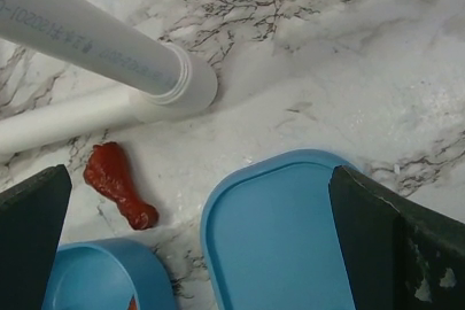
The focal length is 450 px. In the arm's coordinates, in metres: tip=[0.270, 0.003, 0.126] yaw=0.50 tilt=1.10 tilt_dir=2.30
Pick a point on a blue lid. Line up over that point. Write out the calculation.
Blue lid: at (303, 287)
Spot straight below the gripper: (286, 185)
Offset right in the image ≈ 0.007 m
Offset up in the image ≈ -0.053 m
Image right, in the arm's axes = (cos(yaw), sin(yaw)) = (cos(0.50), sin(0.50)) = (0.878, 0.479)
Image up, in the arm's axes = (-sin(yaw), cos(yaw)) = (-0.479, 0.878)
Move = offset right × image right + offset up × image up = 0.007 × (0.878, 0.479) + (-0.053) × (-0.479, 0.878) = (0.032, -0.043) m
New position = tip + move = (0.270, 0.003) + (0.032, -0.043) = (0.302, -0.040) m
Distance to move = √(0.032² + (-0.043)²) = 0.054 m
Lined up already (within 0.02 m)? 0.054 ≥ 0.02, so no
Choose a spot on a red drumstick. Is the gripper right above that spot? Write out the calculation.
Red drumstick: at (119, 185)
Spot straight below the gripper: (286, 185)
Offset right in the image ≈ -0.101 m
Offset up in the image ≈ 0.003 m
Image right, in the arm's axes = (cos(yaw), sin(yaw)) = (cos(0.50), sin(0.50)) = (0.878, 0.479)
Image up, in the arm's axes = (-sin(yaw), cos(yaw)) = (-0.479, 0.878)
Move = offset right × image right + offset up × image up = -0.101 × (0.878, 0.479) + 0.003 × (-0.479, 0.878) = (-0.090, -0.046) m
New position = tip + move = (0.270, 0.003) + (-0.090, -0.046) = (0.180, -0.043) m
Distance to move = √((-0.090)² + (-0.046)²) = 0.101 m
Lined up (within 0.02 m)? 0.101 ≥ 0.02, so no
